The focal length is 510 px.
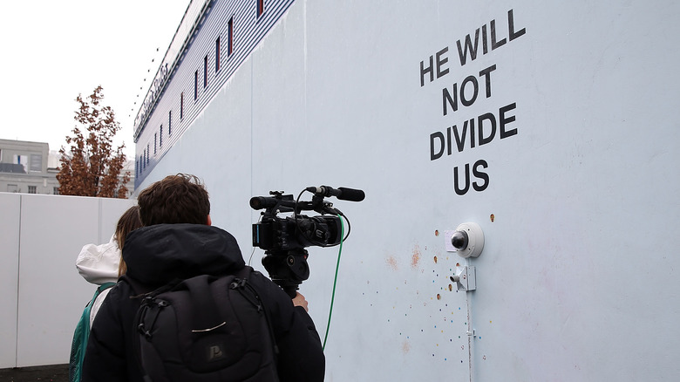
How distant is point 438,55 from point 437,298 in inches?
57.6

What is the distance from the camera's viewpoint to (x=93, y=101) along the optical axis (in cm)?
1861

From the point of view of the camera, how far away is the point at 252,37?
6.84 meters

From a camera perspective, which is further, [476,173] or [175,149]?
[175,149]

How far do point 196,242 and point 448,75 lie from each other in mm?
1975

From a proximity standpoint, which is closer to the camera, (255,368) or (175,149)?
(255,368)

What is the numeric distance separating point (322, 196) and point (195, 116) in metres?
8.75

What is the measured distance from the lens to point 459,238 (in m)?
2.73

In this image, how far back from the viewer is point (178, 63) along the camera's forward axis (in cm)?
1259

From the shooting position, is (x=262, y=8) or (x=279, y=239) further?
(x=262, y=8)

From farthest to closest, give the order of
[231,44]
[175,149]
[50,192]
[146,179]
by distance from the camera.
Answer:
[50,192]
[146,179]
[175,149]
[231,44]

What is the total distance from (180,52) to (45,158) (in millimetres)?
33680

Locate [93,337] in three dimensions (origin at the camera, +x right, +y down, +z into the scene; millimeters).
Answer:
(-737, 440, 1518)

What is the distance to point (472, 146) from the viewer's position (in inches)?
108

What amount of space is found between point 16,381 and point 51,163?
40851 millimetres

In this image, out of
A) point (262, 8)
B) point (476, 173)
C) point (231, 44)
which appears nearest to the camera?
point (476, 173)

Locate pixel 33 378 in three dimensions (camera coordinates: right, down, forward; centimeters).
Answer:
(-393, 241, 650)

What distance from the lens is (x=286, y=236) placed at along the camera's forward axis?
192cm

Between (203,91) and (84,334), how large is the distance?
8244 millimetres

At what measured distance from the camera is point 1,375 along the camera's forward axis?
677 centimetres

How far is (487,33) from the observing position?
2.68 metres

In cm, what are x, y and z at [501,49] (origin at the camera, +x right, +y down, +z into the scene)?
(82, -72, 258)

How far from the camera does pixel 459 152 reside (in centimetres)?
286
